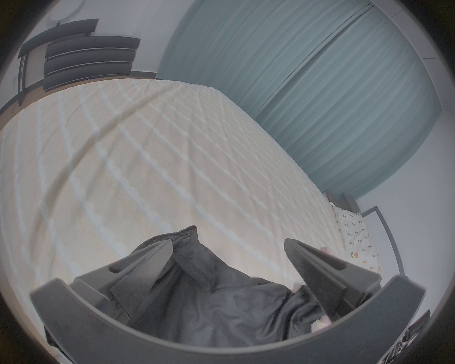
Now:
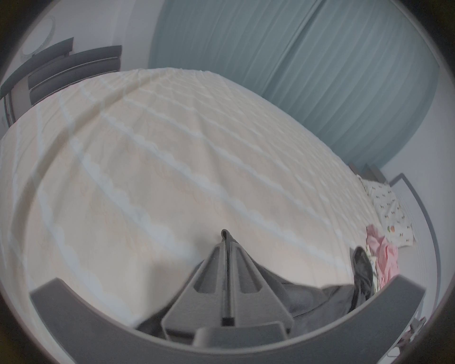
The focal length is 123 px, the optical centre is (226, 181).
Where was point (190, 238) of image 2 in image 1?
[168, 221]
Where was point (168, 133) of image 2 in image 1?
[165, 154]
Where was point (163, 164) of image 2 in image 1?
[160, 176]
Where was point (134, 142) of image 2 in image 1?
[143, 157]
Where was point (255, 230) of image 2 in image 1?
[207, 225]
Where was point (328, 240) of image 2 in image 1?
[266, 247]
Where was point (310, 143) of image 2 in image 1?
[284, 169]
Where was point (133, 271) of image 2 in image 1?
[135, 232]
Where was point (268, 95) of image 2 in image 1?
[261, 118]
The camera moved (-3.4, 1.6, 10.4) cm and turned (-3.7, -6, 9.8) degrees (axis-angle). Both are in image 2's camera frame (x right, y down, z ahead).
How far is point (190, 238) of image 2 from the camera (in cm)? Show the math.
In image 1: (168, 221)
Lens distortion: too large to triangulate
Depth ≈ 10.8 cm
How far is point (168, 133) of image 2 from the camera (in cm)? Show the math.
In image 1: (165, 154)
Lens distortion: too large to triangulate
Depth ≈ 17.8 cm
